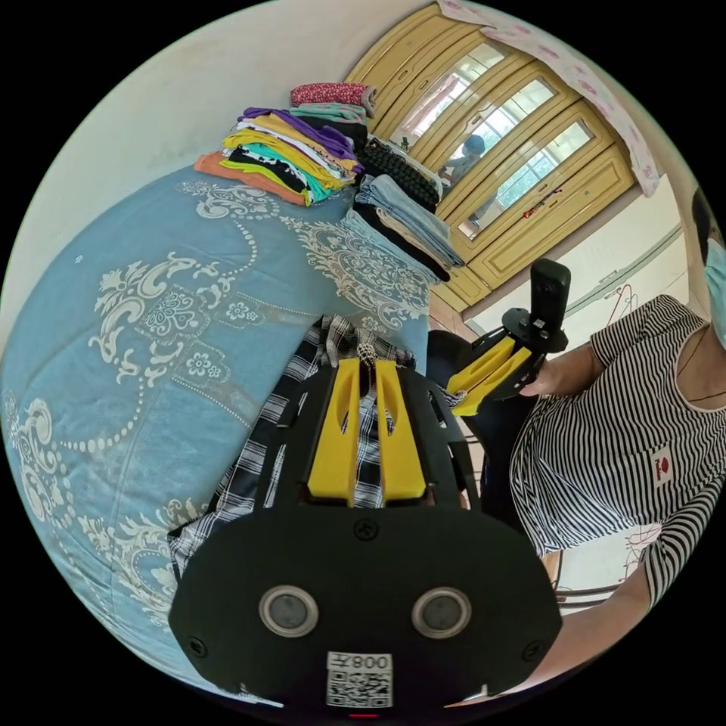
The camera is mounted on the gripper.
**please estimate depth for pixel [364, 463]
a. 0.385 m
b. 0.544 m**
a. 0.385 m

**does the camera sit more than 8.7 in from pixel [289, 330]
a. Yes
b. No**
a. Yes

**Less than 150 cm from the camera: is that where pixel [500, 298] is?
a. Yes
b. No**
b. No

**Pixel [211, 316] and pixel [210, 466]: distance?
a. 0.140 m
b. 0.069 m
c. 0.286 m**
c. 0.286 m

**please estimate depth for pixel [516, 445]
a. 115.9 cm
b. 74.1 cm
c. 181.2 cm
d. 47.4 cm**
d. 47.4 cm

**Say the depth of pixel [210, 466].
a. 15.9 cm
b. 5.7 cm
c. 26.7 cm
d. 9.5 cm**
c. 26.7 cm

